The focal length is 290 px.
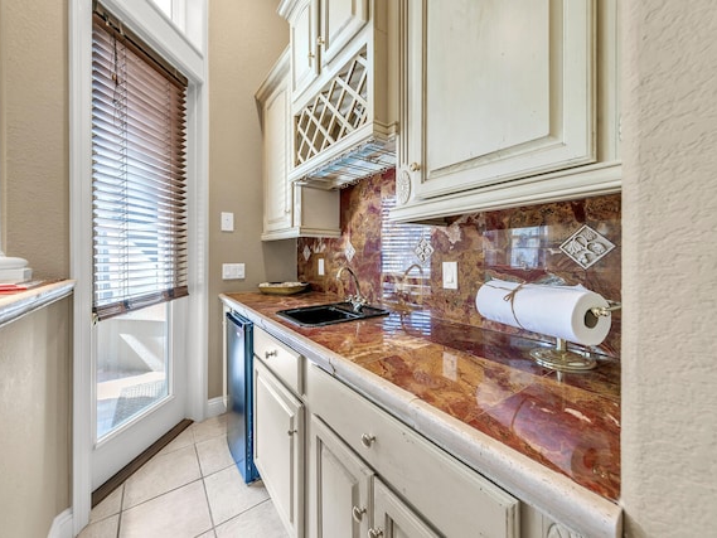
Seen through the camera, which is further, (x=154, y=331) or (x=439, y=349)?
(x=154, y=331)

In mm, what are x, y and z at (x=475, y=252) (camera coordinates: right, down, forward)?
(444, -62, 1139)

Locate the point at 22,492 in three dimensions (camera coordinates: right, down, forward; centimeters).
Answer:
(-106, 70, 89)

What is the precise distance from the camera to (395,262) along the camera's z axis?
1.51m

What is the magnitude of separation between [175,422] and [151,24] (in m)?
2.40

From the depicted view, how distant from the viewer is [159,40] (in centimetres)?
161

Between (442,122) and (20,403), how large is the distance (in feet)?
5.15

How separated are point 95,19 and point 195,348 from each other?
1.84 meters

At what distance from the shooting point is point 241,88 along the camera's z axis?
2.18 m

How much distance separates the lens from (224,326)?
79.6 inches

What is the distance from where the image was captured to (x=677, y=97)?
29cm

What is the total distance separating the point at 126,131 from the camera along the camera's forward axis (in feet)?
4.87

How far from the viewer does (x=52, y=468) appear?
110 centimetres

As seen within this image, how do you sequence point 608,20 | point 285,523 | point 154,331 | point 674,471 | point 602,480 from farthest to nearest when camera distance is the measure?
point 154,331
point 285,523
point 608,20
point 602,480
point 674,471

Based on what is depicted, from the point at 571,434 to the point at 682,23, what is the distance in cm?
52

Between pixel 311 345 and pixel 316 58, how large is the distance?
1246 mm

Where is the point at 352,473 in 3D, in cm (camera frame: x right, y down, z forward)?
(-2, 52, 74)

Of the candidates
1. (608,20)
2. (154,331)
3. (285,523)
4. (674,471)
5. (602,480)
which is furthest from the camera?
(154,331)

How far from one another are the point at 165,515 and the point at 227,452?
436 mm

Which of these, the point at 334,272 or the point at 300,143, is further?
the point at 334,272

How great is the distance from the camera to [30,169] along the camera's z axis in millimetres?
1046

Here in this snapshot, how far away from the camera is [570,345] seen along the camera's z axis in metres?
0.88
